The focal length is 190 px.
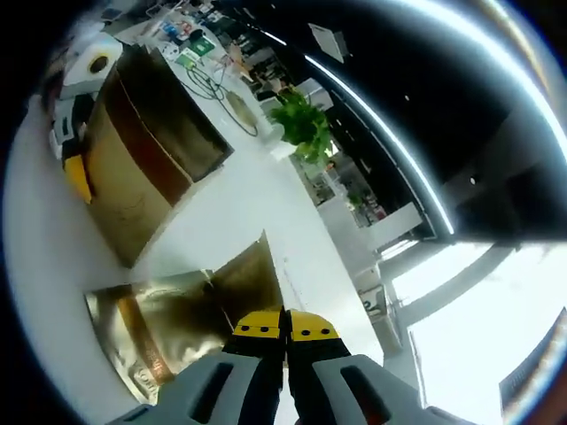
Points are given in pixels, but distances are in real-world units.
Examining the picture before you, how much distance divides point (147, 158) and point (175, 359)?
18.5 centimetres

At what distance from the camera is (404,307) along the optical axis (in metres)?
1.96

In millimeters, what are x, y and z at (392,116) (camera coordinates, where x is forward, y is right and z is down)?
(3027, 2044, -2080)

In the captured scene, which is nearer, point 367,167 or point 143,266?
point 143,266

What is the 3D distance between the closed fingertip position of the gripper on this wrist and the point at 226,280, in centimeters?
11.4

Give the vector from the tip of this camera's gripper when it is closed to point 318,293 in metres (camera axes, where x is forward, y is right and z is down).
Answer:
(0.380, 0.063, 0.161)

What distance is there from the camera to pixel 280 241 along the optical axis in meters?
0.48

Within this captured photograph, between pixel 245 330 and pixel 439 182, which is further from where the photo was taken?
pixel 439 182

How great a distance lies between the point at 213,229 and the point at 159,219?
0.20 m

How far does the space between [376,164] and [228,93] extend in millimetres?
5363

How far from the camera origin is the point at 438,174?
2.77 metres

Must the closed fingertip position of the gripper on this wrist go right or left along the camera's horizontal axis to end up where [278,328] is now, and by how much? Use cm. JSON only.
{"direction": "left", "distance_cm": 1.8}

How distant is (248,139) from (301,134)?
21.4cm

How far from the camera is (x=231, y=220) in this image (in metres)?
0.35

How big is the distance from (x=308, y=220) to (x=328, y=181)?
9.162ft

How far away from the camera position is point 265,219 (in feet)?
1.54

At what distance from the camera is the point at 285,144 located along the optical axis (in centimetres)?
79.2

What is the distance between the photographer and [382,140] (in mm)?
4166

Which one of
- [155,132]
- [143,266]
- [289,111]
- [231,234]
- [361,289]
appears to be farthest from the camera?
[361,289]

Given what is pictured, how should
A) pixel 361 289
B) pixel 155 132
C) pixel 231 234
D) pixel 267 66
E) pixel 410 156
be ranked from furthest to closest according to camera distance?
pixel 267 66 > pixel 410 156 > pixel 361 289 > pixel 231 234 > pixel 155 132

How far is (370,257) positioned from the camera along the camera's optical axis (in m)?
1.01

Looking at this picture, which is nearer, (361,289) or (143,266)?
(143,266)

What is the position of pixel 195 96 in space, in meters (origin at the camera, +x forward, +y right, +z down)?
(0.442, -0.305, -0.382)

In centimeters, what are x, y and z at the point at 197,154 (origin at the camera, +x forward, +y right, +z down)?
(8.3, -4.9, -3.3)

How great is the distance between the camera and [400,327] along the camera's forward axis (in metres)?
1.56

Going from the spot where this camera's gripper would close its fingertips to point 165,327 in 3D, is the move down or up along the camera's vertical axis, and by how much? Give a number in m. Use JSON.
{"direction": "down", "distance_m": 0.055}

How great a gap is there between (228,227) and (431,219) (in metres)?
5.39
